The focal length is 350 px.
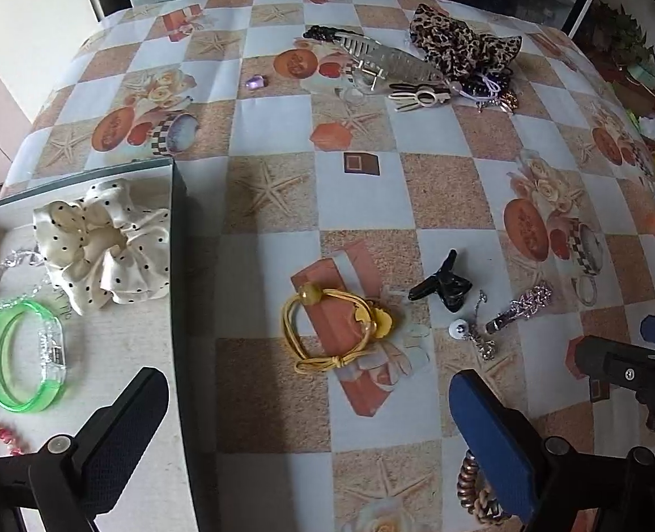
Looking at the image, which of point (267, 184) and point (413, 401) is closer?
point (413, 401)

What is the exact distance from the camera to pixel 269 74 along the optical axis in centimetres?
28.1

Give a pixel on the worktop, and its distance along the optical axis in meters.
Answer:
(360,201), 0.233 meters

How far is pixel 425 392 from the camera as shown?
18.8 centimetres

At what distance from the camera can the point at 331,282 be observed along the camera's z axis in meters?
0.209

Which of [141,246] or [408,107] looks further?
[408,107]

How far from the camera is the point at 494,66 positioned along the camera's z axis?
281 millimetres

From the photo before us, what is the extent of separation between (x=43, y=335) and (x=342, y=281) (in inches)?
7.55

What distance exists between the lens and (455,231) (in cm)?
23.0

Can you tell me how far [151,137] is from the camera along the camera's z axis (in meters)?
0.244

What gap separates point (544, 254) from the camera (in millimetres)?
230

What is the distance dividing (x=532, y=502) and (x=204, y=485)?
0.540 feet

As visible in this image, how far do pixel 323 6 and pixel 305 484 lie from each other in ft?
1.560

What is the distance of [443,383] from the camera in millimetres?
190

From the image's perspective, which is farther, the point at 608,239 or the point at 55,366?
the point at 608,239

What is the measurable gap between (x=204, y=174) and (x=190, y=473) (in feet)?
0.635

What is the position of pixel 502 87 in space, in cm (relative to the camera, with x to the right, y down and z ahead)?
(17.8, -17.8, 28.6)

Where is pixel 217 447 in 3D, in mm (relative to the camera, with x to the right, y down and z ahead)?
(-60, 100, 167)
